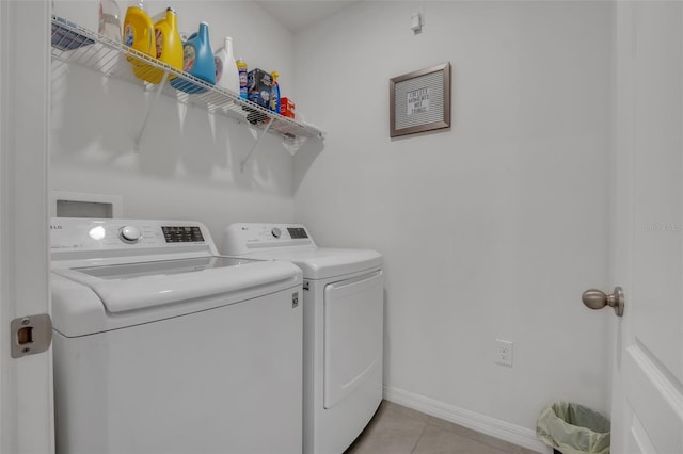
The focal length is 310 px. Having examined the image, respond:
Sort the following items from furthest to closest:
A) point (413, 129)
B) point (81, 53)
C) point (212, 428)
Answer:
point (413, 129) > point (81, 53) > point (212, 428)

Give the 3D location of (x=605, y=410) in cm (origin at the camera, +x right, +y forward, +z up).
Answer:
(118, 140, -83)

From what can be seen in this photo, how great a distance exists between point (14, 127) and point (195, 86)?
1219 mm

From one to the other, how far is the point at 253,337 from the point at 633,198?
1.04 metres

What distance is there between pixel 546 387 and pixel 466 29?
1.93 m

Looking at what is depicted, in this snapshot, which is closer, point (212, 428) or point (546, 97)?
point (212, 428)

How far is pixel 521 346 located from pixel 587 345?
27cm

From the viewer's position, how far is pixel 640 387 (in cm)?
56

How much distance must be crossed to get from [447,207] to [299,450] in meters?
1.38

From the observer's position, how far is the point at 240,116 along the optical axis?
1.94m

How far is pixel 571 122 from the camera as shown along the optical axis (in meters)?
1.46

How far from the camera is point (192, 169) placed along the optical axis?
176 centimetres

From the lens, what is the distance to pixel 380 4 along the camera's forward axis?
2.02 m

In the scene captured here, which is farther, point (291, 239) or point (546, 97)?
point (291, 239)

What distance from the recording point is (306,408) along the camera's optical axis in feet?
4.33

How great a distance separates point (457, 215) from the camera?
1.76 meters

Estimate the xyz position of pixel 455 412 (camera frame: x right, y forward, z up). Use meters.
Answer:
(0.64, 1.74, -1.04)

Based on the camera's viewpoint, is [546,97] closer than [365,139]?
Yes

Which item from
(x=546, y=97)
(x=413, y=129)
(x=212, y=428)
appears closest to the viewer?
(x=212, y=428)

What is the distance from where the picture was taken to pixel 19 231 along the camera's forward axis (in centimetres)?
44

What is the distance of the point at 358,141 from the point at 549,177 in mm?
1129

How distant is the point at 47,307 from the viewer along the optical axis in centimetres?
47

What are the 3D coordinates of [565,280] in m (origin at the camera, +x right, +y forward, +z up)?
(1.06, 1.48, -0.26)
